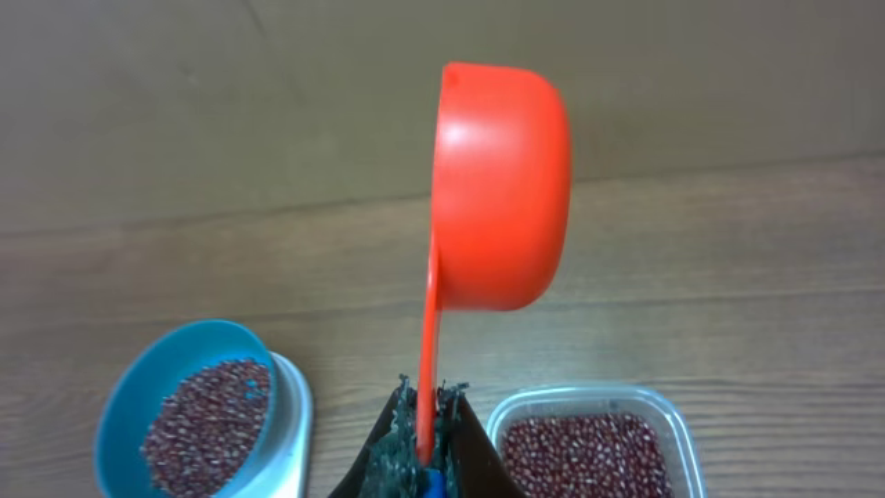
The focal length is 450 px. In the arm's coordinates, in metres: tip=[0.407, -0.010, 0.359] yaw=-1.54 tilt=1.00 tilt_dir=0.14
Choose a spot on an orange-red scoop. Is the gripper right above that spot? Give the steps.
Orange-red scoop: pixel (501, 194)
Spot straight below the gripper: below the image
Gap right in the image ~ 0.017 m
Gap up in the image ~ 0.037 m
Image right, in the arm's axes = (cos(yaw), sin(yaw)) = (cos(-1.54), sin(-1.54)) = (0.031, -1.000)
Image up, in the arm's axes = (-sin(yaw), cos(yaw)) = (1.000, 0.031)
Move = gap right * image right + gap up * image up = 0.017 * (0.031, -1.000) + 0.037 * (1.000, 0.031) = (0.038, -0.016) m
Target = tip + move = (0.407, -0.010) + (0.038, -0.016) = (0.445, -0.026) m
Distance to move = sqrt(0.038**2 + (-0.016)**2) = 0.041 m
Lined up (within 0.02 m)? 0.041 >= 0.02, so no
